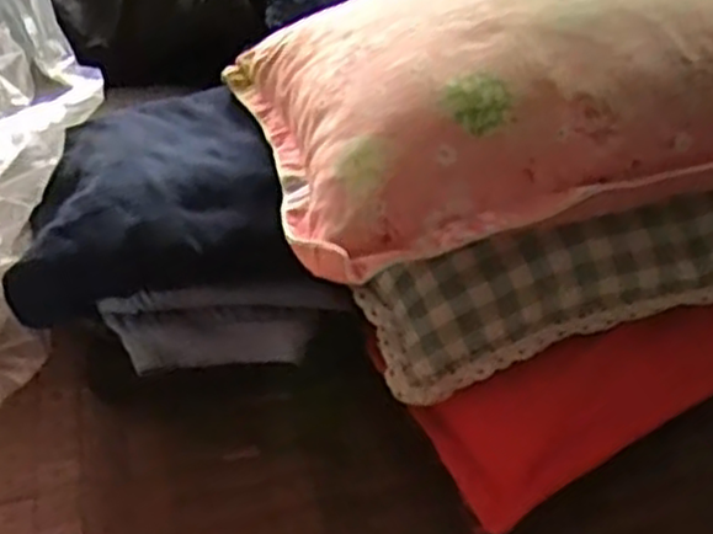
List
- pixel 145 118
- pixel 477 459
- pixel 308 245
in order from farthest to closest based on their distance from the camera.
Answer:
pixel 145 118, pixel 477 459, pixel 308 245

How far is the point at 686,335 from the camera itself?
0.78 m

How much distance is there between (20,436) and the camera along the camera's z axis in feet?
2.68

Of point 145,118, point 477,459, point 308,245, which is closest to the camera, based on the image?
point 308,245

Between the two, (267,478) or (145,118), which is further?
(145,118)

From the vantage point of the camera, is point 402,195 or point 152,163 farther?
point 152,163

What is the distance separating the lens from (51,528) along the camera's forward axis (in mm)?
733

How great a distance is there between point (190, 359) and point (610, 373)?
1.164ft

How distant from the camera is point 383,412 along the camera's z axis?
0.76m

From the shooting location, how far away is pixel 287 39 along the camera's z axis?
2.651 feet

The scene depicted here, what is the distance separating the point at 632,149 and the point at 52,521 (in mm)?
540

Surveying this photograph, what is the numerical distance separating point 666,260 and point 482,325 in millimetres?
168

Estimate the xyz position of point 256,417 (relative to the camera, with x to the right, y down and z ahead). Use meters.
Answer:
(-0.084, 0.129, 0.770)

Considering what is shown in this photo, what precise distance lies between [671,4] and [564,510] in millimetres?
411

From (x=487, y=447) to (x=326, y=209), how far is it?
0.827 feet

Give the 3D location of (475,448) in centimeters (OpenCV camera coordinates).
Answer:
(9.9, 15.0, 73.1)

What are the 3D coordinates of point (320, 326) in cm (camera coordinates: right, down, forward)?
(-3.0, 5.2, 78.2)

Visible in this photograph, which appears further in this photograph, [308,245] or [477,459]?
[477,459]

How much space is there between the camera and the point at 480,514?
71.0 centimetres

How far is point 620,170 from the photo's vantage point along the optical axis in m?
0.64

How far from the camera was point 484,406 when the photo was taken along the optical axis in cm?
73.9

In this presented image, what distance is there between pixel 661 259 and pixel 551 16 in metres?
0.22

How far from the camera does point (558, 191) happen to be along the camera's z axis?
64.6 cm
